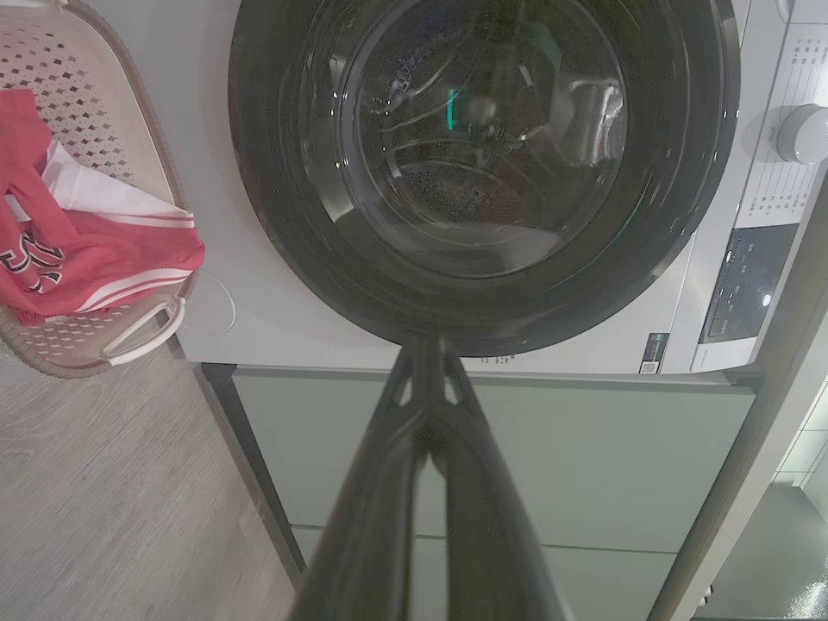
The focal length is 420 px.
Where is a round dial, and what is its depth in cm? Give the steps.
Position in the image: (807, 134)
Opposite edges: (802, 163), (814, 104)
Size in the image = √((814 - 802)² + (163 - 104)²) = 60 px
Actual size ≈ 5.7 cm
Distance = focal length · actual size / size in the image = 420 · 5.7 / 60 = 39.9 cm
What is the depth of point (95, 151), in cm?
45.7
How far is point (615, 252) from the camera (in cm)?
47.5
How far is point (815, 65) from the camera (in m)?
0.400
